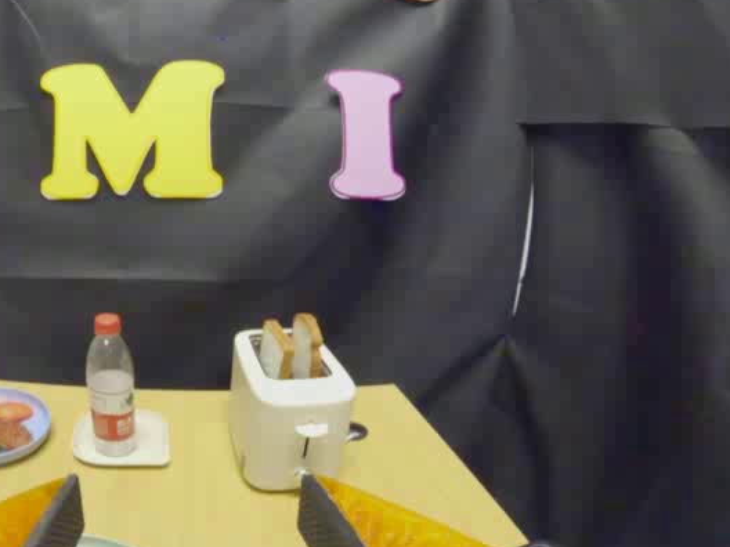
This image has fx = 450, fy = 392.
Q1. Has the spot at [3, 304] got more than 0.38 m of space between it and the camera? (yes/no)
A1. yes

Q2. Tell me the distance between the spot at [137, 198] and the white square coaster at [150, 445].
A2. approx. 0.489 m

Q3. Relative to the camera, is the white square coaster at [150, 445] farther off than the wooden bench at [212, 500]? (yes/no)
A3. yes

Q4. depth of the spot at [325, 163] relative to the spot at [293, 431], how much more
A4. approx. 0.376 m

